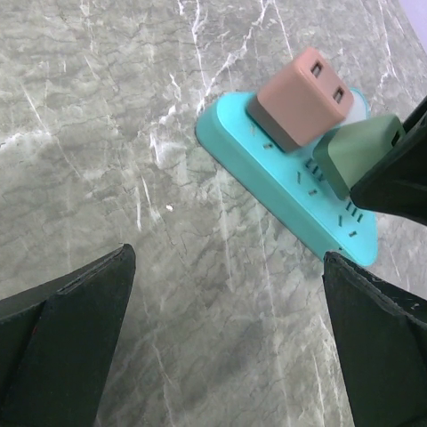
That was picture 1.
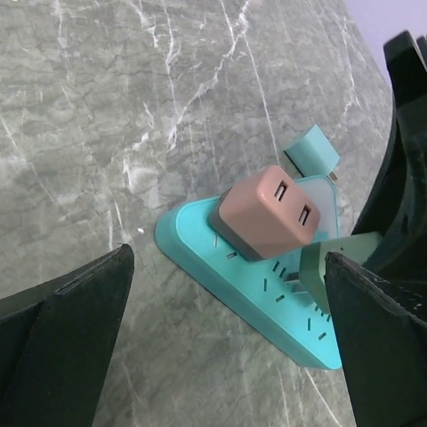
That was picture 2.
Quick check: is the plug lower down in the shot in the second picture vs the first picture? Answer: yes
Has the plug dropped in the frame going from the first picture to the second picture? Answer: yes
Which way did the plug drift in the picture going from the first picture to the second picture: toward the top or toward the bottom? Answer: toward the bottom
